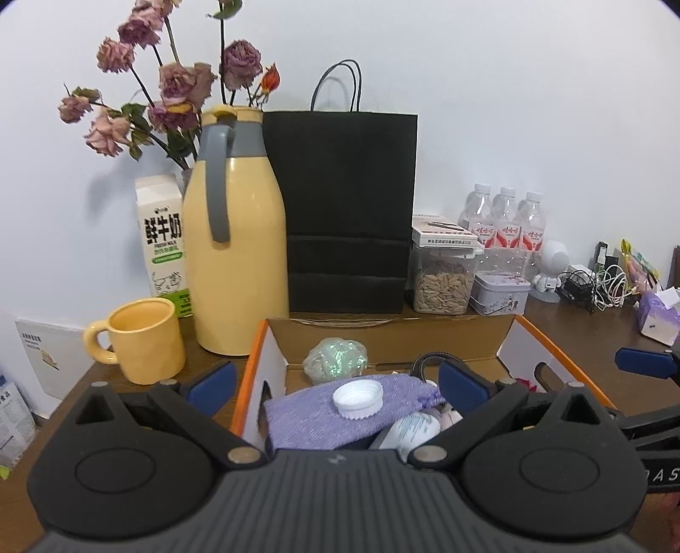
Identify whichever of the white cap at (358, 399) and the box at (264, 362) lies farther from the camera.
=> The box is the more distant one.
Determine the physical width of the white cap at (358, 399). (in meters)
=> Around 0.040 m across.
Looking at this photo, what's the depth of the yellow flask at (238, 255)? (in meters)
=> It's 0.351 m away.
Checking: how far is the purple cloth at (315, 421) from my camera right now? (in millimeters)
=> Its depth is about 231 mm.
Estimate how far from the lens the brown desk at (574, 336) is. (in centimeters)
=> About 44.8 cm from the camera.
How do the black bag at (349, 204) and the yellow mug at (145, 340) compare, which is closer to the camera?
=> The yellow mug is closer.
